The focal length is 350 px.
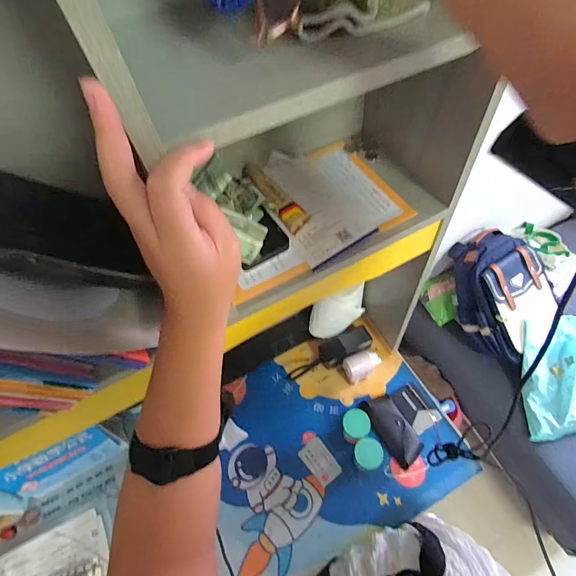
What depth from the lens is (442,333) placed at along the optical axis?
4.058ft

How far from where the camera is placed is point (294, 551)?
2.260 feet

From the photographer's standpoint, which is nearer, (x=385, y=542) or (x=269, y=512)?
(x=385, y=542)

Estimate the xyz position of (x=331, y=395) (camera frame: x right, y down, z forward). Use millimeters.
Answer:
(107, 262, 849)

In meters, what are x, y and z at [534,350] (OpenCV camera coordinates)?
(0.773, 0.195, 1.055)

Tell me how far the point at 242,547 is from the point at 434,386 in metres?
0.915

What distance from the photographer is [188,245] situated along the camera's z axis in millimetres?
236

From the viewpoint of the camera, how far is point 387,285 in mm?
839

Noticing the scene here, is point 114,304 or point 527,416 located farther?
point 527,416

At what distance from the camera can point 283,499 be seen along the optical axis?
73.6cm

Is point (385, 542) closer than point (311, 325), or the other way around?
point (385, 542)

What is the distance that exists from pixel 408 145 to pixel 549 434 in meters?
1.000

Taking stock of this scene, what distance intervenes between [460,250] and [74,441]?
1153 millimetres

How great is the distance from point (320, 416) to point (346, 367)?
13.0 centimetres

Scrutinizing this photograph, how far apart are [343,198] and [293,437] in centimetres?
57.4

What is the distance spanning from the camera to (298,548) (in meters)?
0.691

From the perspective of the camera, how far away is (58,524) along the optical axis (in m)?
0.783

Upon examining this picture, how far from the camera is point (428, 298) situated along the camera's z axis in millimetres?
1234

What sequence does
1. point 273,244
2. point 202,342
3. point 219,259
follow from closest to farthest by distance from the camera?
point 219,259, point 202,342, point 273,244

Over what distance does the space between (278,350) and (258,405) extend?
0.452ft

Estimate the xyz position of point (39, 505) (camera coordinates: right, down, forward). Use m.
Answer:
(-0.516, 0.455, 0.766)

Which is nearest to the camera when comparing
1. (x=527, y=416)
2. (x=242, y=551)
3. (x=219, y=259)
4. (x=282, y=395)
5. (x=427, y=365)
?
(x=219, y=259)

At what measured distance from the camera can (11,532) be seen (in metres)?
0.751
